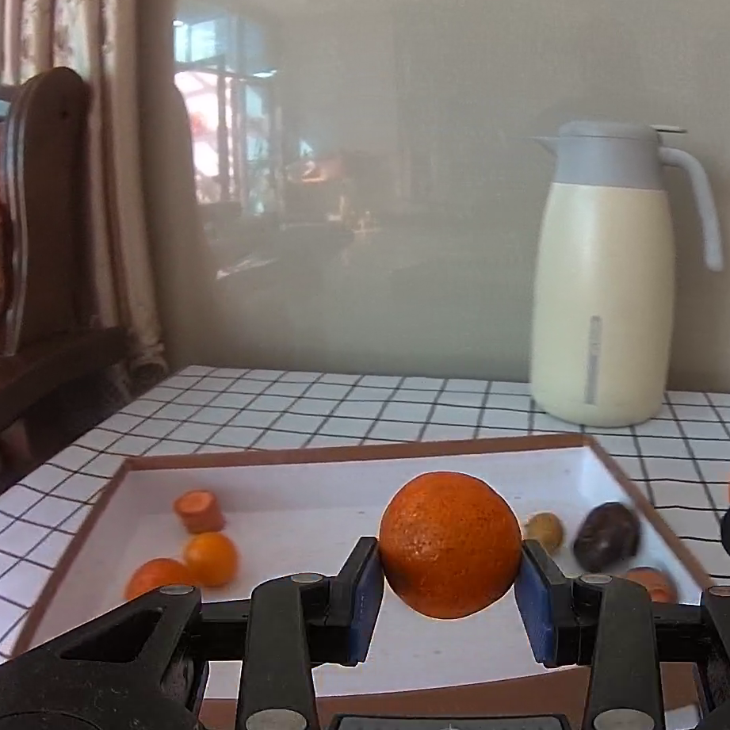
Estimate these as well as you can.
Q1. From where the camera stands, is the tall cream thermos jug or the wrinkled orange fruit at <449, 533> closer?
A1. It looks like the wrinkled orange fruit is nearer.

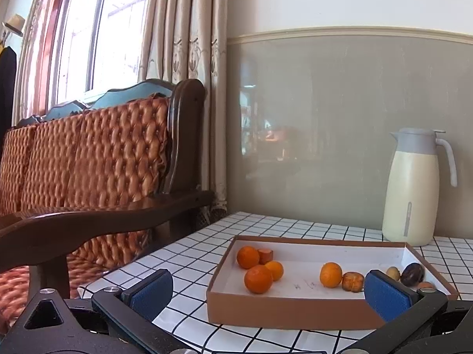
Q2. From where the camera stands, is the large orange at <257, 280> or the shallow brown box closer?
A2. It looks like the shallow brown box is nearer.

